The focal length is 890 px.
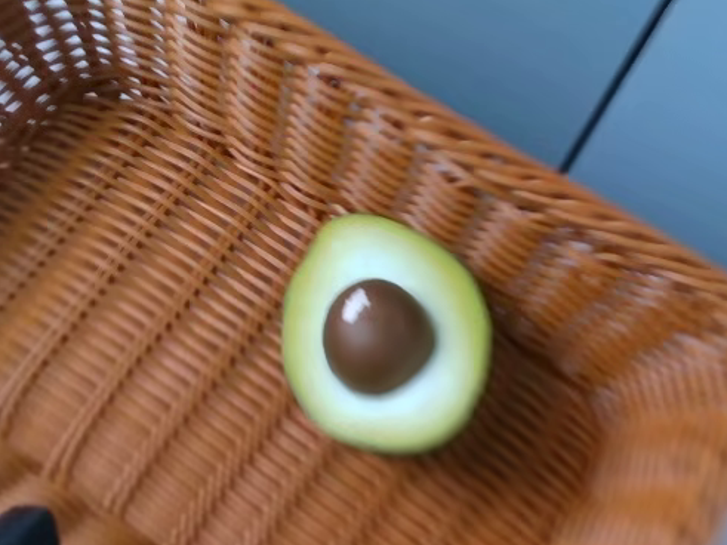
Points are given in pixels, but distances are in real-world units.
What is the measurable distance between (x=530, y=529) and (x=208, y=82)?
18.5cm

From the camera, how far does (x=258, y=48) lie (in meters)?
0.282

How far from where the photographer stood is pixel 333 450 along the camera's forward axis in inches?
11.65

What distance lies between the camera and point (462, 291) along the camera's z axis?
0.896 feet

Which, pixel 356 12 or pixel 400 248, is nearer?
pixel 400 248

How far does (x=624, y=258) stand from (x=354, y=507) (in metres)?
0.117

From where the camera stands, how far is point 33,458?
0.944 feet

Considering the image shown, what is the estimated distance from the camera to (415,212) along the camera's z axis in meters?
0.294

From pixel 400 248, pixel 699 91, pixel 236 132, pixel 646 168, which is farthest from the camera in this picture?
pixel 646 168

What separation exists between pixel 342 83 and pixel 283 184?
0.058 m

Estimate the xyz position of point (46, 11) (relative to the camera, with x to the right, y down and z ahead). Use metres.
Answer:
(-0.105, -0.087, 0.306)

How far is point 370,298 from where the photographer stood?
0.870 feet

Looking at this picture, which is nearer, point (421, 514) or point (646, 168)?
point (421, 514)

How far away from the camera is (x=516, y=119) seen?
1.752ft

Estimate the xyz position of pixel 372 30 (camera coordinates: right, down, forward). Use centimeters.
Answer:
(0.5, -14.4, 54.2)

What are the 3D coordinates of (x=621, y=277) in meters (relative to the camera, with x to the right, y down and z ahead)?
(0.078, 0.002, 0.268)

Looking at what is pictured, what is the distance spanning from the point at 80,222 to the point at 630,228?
0.610ft

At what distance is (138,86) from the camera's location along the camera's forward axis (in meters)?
0.330

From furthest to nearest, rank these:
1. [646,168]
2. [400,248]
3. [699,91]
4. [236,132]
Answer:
[646,168] > [699,91] > [236,132] > [400,248]

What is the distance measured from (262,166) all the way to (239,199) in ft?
0.048

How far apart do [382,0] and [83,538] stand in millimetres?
353

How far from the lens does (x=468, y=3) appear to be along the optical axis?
0.484 meters
